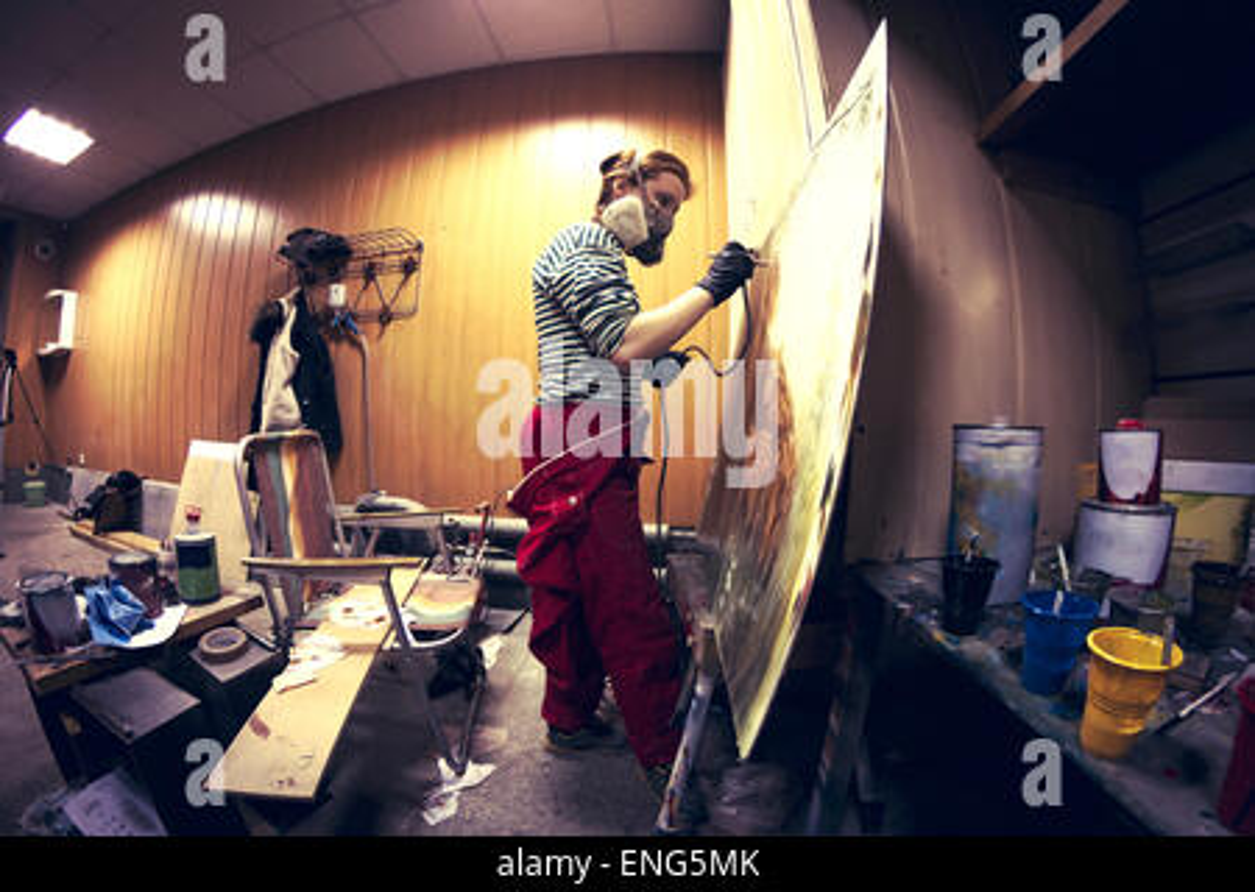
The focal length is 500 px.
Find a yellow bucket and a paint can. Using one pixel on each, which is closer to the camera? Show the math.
Yellow bucket: at (1122, 687), depth ~ 53.5 cm
Paint can: at (997, 500), depth ~ 79.1 cm
Depths: 53.5 < 79.1
Answer: yellow bucket
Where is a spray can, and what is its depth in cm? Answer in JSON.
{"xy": [196, 561], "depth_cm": 116.5}
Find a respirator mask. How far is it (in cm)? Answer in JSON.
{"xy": [640, 224], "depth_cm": 117.3}
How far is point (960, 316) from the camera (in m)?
1.04
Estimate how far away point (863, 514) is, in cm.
102.4
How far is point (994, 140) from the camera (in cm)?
108.2
